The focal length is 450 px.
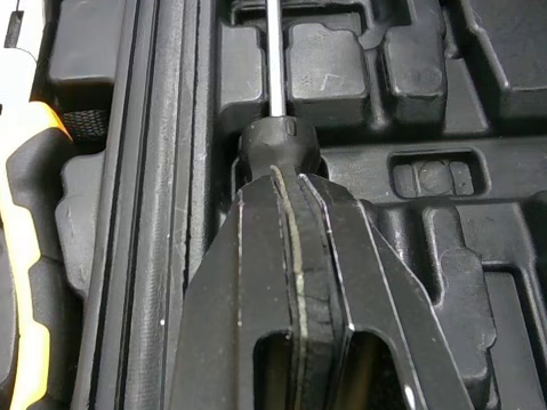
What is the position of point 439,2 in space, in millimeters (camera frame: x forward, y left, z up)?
(140, -52, 64)

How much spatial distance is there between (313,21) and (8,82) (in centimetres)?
9.5

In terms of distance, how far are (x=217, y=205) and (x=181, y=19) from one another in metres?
0.058

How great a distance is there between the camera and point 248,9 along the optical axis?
14.5 centimetres

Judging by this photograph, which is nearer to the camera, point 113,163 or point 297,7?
point 113,163

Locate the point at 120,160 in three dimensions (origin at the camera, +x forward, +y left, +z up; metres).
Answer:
(0.111, 0.038, 0.011)

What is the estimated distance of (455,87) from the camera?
0.129 meters

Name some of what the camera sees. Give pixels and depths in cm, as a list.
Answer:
- slim flat-blade screwdriver (272, 40): 12.9 cm

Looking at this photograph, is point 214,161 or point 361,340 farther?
point 214,161

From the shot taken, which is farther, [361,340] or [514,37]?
[514,37]

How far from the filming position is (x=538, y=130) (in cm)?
12.3

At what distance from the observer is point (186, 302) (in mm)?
61

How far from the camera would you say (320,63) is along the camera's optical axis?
0.128 meters

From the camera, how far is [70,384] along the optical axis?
0.095 metres

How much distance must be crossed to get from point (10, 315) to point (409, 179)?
0.344 feet

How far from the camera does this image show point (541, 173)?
0.119 meters

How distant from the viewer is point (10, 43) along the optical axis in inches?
5.11
